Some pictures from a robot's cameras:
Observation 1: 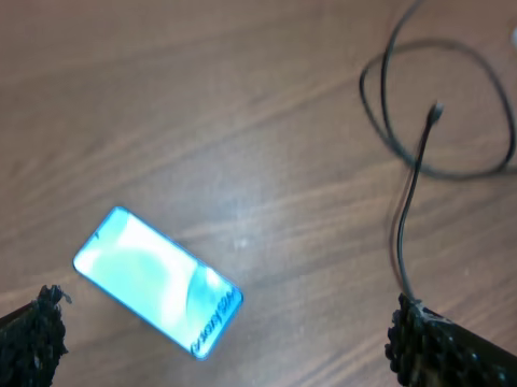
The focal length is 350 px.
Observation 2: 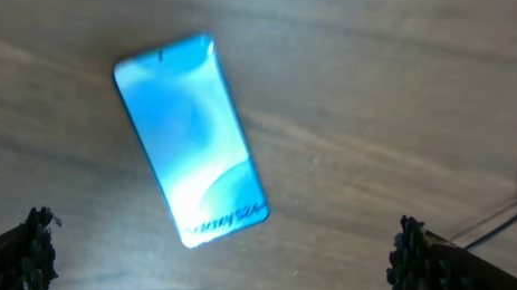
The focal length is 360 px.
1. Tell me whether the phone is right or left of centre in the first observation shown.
left
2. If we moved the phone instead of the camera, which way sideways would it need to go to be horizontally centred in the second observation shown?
right
